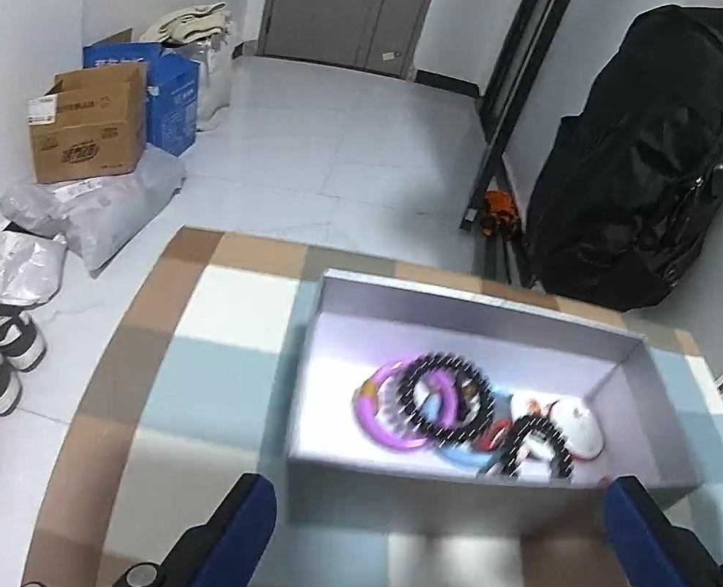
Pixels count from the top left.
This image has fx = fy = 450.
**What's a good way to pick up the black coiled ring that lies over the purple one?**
Pinch its rim gently and lift.

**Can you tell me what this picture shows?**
Two dark gripper fingers reach toward an open grey box of colourful rings and trinkets on a checked cloth, with cardboard boxes, plastic bags and a large black bag in the room behind.

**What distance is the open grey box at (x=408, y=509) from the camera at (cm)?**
15.8cm

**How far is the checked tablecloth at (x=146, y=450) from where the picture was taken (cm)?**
18.9cm

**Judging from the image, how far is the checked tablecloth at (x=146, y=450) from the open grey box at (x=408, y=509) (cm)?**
12.7cm

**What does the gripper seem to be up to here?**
It seems to be getting ready to pick up or sort the small items in the container in front of it.

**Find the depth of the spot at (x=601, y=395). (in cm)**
24.3cm

